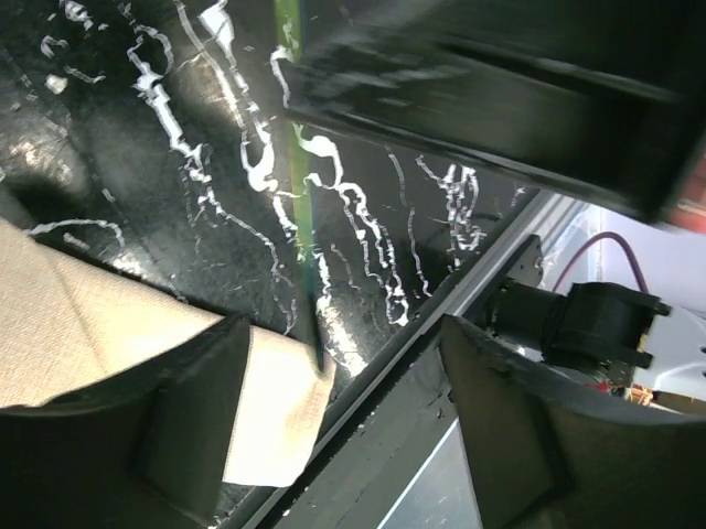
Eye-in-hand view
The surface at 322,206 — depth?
281mm
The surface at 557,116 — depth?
91mm
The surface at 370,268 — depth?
325mm
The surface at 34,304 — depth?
160mm
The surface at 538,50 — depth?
89mm
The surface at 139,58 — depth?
190mm
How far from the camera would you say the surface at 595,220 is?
647mm
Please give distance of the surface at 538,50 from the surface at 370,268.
242mm
